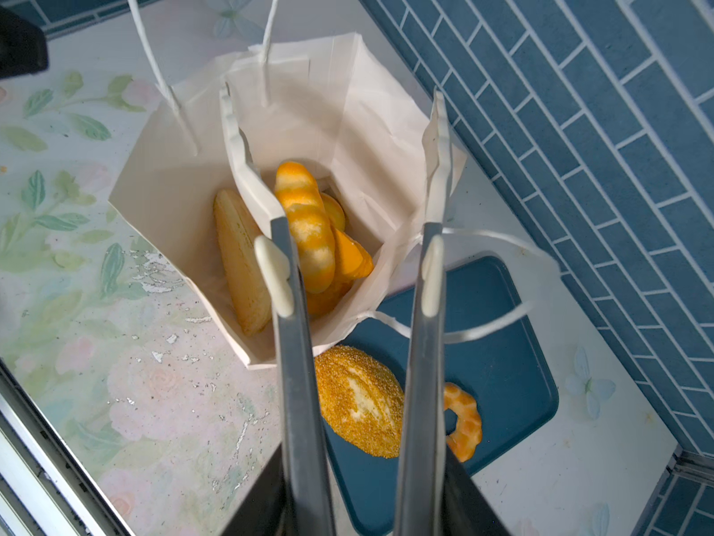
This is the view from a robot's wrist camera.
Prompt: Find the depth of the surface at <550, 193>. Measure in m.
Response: ~0.507 metres

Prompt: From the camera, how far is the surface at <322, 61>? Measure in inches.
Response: ~8.5 inches

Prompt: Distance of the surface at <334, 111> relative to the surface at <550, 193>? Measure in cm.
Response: ~42.1 centimetres

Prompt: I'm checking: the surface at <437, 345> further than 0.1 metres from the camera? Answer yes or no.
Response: No

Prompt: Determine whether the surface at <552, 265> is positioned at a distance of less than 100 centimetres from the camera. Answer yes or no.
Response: Yes

